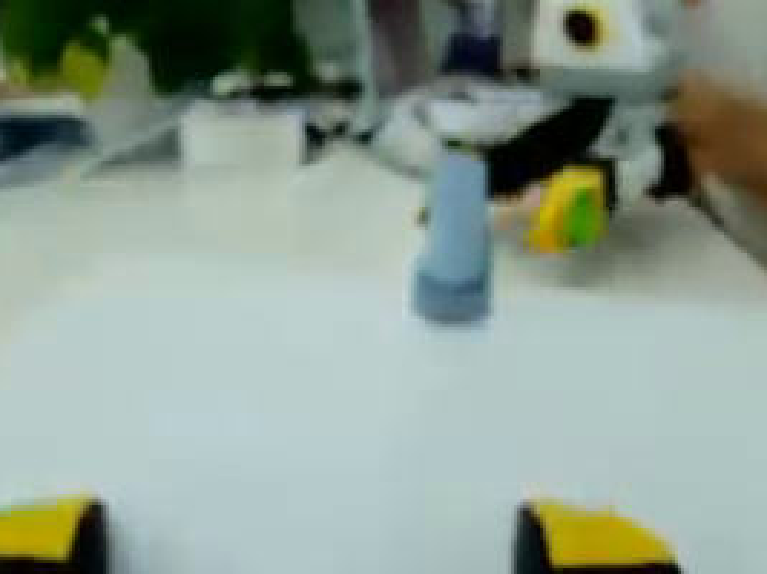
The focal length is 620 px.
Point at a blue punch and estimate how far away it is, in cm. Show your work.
Pixel: (452, 285)
Endpoints: (451, 153), (451, 322)
Size in the image = 322 - 153 = 169 px
Physical size ≈ 6.2 cm
Depth = focal length × physical size / size in the image = 620 × 6.2 / 169 = 22.7 cm
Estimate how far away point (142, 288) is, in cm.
24.8
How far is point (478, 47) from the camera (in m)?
5.69
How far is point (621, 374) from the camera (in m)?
0.18
